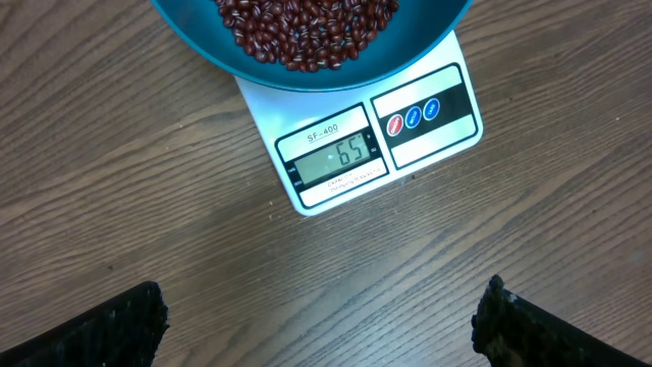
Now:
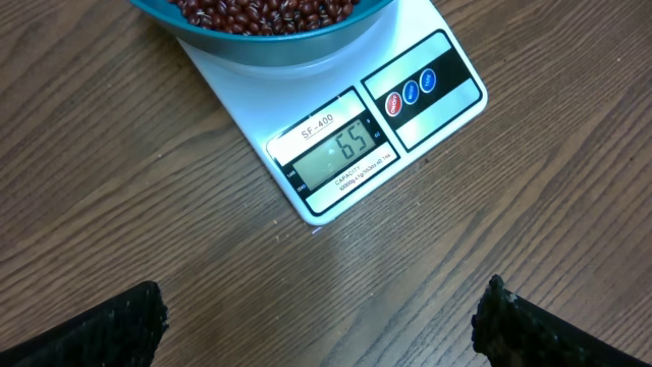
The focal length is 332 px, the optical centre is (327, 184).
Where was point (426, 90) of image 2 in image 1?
[427, 118]
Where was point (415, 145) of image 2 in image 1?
[405, 164]
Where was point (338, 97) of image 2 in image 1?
[346, 110]
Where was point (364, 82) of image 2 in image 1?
[373, 100]
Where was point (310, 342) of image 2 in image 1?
[281, 302]
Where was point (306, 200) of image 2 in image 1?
[299, 194]
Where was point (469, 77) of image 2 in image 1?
[470, 113]
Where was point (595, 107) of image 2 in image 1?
[579, 159]
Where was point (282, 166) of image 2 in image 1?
[285, 162]
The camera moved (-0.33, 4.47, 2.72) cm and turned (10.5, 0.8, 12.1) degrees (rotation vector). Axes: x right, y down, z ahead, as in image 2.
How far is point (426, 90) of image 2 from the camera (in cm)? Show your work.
Match in image 1: (427, 118)
Lens distortion: small
With the camera's turn undone = (427, 118) rotated by (-10.5, -0.8, -12.1) degrees = (410, 161)
Shift in y = 161 − 90 = 71 px
Pixels from centre = 161 − 184 = -23 px
Depth = (focal length × move down − pixels from centre × move ahead) ÷ shift = (332 × 4.47 − (-23) × 2.72) ÷ 71 = (1484.04 − (-62.56)) ÷ 71 = 1546.6 ÷ 71 = 21.8 cm
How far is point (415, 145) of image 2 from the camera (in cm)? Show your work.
Match in image 1: (405, 164)
Lens distortion: small
With the camera's turn undone = (405, 164) rotated by (-10.5, -0.8, -12.1) degrees = (401, 209)
Shift in y = 209 − 145 = 64 px
Pixels from centre = 209 − 184 = 25 px
Depth = (focal length × move down − pixels from centre × move ahead) ÷ shift = (332 × 4.47 − 25 × 2.72) ÷ 64 = (1484.04 − 68) ÷ 64 = 1416.04 ÷ 64 = 22.1 cm
